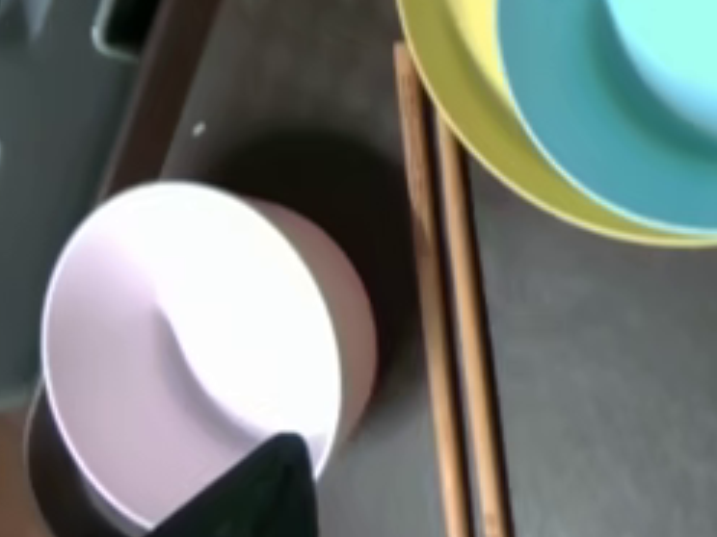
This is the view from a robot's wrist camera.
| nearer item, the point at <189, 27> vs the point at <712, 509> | the point at <712, 509> |
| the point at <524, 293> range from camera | 31.5 centimetres |
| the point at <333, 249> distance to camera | 33.7 centimetres |
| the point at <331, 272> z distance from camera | 31.7 centimetres |
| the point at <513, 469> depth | 32.7 centimetres |
